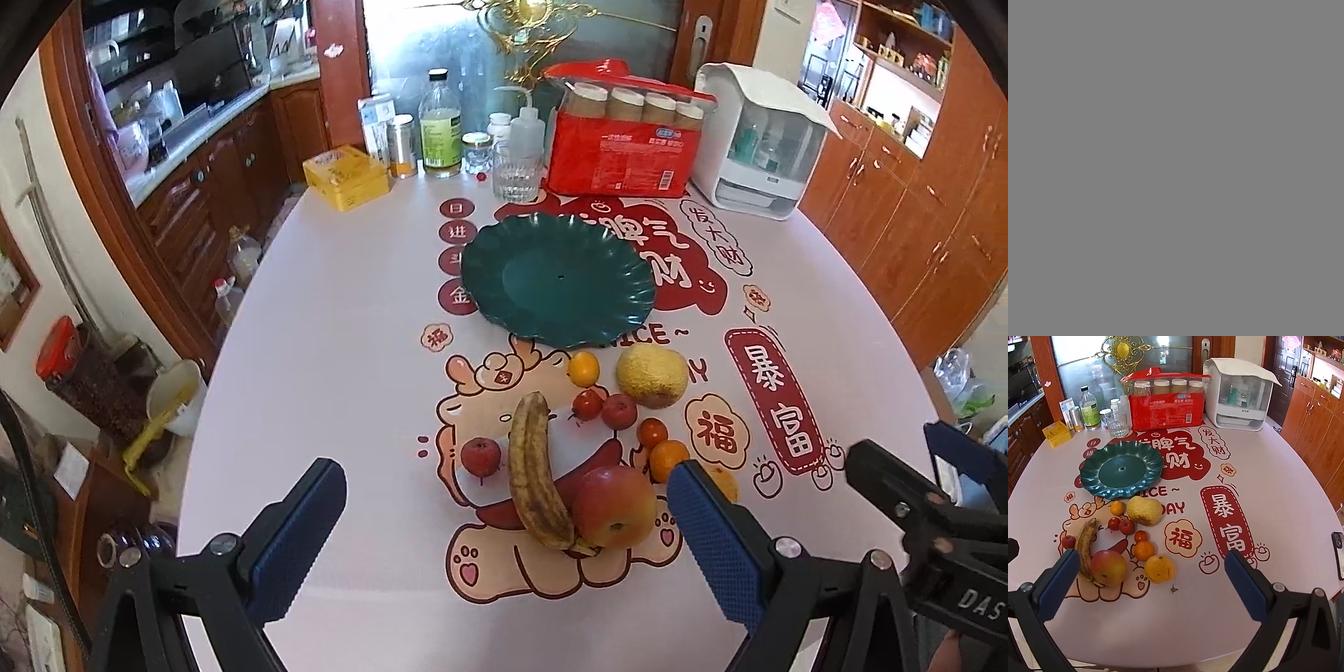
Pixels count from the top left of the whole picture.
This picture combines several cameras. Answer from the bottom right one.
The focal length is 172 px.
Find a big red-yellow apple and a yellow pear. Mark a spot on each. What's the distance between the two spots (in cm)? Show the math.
Big red-yellow apple: pixel (1109, 568), depth ≈ 27.0 cm
Yellow pear: pixel (1145, 511), depth ≈ 33.3 cm
Difference in the image plane ≈ 11.2 cm
Depth difference = 33.3 - 27.0 = 6.3 cm
Distance = √(difference in the image plane² + depth difference²) = √(11.2² + 6.3²) = 12.9 cm
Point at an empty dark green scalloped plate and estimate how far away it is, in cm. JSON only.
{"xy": [1121, 471], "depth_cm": 48.2}
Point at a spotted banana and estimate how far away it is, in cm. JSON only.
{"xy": [1086, 548], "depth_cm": 31.9}
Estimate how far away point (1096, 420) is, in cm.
65.2
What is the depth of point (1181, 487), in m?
0.445
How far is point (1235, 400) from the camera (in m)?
0.527
